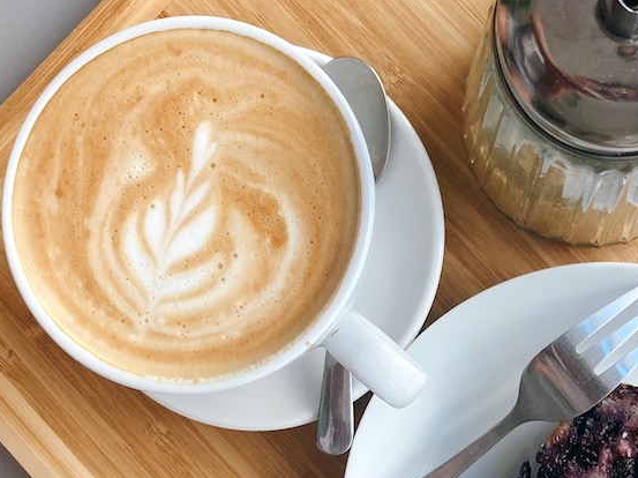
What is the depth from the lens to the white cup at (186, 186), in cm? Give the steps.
Opposite edges: (1, 210), (376, 210)
Physical size parallel to the image plane ≈ 12.2 cm
Size in pixels = 376 − 1 = 375 px
Focal length ≈ 1070 px
Depth = focal length × physical size / size in pixels = 1070 × 12.2 / 375 = 34.8 cm
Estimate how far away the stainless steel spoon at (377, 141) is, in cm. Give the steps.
Opposite edges: (350, 56), (345, 453)
Physical size parallel to the image plane ≈ 14.8 cm
Size in pixels = √((350 − 345)² + (453 − 56)²) = 397 px
Depth = focal length × physical size / size in pixels = 1070 × 14.8 / 397 = 39.9 cm
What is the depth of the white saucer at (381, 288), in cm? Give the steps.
Opposite edges: (415, 128), (181, 416)
Physical size parallel to the image plane ≈ 13.8 cm
Size in pixels = √((415 − 181)² + (416 − 128)²) = 371 px
Depth = focal length × physical size / size in pixels = 1070 × 13.8 / 371 = 39.8 cm
